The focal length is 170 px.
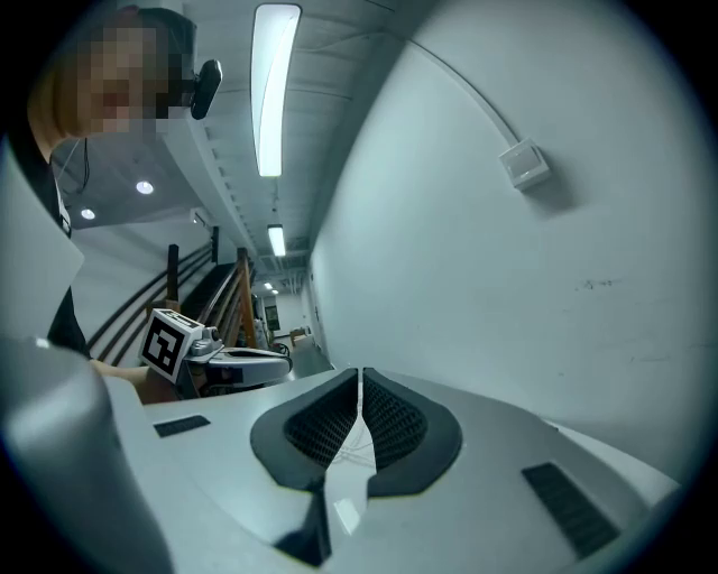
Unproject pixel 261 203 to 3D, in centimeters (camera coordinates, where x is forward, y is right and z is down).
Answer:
(191.9, -130.7, -110.0)

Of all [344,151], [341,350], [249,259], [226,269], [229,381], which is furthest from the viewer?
[226,269]

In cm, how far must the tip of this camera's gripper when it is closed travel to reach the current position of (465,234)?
48.5

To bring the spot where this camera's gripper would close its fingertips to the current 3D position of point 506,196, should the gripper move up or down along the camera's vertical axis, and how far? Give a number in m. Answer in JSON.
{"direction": "up", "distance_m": 0.265}

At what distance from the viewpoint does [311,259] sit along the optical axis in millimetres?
3291

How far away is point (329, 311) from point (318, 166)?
1784 mm

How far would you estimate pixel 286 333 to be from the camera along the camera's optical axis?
4197mm

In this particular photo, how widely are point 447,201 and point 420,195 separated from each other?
0.418 ft

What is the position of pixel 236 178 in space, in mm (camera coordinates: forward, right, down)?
(1375, -1326, -1148)

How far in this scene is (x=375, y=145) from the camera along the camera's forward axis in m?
0.741

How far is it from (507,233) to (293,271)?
4.222 meters

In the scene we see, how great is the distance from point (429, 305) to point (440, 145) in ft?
1.822

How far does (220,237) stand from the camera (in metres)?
3.855

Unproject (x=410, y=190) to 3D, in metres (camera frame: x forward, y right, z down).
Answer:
(0.594, 0.191, -0.377)

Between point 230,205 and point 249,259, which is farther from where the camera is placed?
point 249,259

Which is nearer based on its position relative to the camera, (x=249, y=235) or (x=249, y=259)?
(x=249, y=235)

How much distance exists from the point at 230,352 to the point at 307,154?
72.44 inches

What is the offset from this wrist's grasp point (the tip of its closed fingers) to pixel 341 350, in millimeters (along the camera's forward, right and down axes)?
(1850, -226, 716)

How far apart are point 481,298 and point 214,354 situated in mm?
572

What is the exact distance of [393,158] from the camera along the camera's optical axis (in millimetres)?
641

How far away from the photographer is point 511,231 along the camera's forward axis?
0.308 m

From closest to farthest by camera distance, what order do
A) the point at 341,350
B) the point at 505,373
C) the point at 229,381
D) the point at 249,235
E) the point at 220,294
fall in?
the point at 229,381, the point at 505,373, the point at 220,294, the point at 341,350, the point at 249,235

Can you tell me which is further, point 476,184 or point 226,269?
point 226,269

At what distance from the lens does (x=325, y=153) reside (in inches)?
55.37

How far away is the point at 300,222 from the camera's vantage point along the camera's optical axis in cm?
265.8

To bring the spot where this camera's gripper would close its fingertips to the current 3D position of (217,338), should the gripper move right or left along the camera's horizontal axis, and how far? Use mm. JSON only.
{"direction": "left", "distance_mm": 202}

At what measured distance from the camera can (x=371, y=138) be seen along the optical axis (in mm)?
753
